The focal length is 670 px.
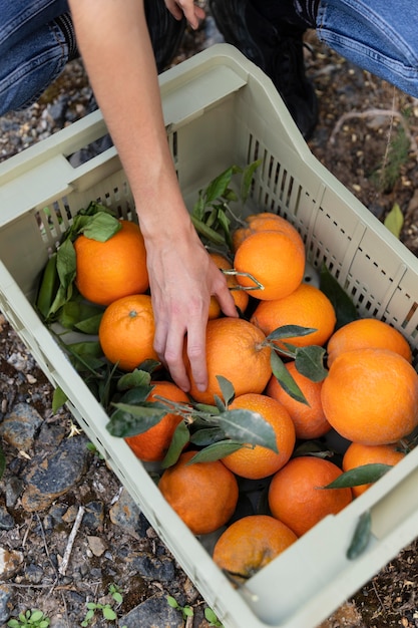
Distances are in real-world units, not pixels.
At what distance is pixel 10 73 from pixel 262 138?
402mm

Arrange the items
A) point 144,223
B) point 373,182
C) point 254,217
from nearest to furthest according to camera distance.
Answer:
point 144,223 → point 254,217 → point 373,182

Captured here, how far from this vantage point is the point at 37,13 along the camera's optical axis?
39.1 inches

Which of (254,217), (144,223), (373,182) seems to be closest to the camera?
(144,223)

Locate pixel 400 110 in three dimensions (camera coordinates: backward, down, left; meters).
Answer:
(-1.53, -0.47, -0.44)

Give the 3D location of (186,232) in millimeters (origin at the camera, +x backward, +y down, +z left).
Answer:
(-848, -104, 28)

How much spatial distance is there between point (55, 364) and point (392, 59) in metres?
0.65

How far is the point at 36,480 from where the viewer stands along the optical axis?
1.12 meters

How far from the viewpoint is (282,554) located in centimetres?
66

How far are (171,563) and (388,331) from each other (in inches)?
19.8

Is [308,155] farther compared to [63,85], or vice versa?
[63,85]

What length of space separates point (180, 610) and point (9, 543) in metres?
0.30

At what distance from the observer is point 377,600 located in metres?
1.04

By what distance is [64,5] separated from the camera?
103 centimetres

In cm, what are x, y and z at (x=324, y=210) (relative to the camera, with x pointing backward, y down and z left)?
(-101, -16, -18)

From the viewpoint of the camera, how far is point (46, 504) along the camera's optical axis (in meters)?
1.11

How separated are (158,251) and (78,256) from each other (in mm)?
167

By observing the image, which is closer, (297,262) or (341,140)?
(297,262)

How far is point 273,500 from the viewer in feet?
2.89

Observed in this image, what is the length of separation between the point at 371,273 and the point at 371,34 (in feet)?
1.18

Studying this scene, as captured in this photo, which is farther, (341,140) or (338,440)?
(341,140)

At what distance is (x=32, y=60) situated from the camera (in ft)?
3.40

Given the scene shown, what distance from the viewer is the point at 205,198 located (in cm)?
106
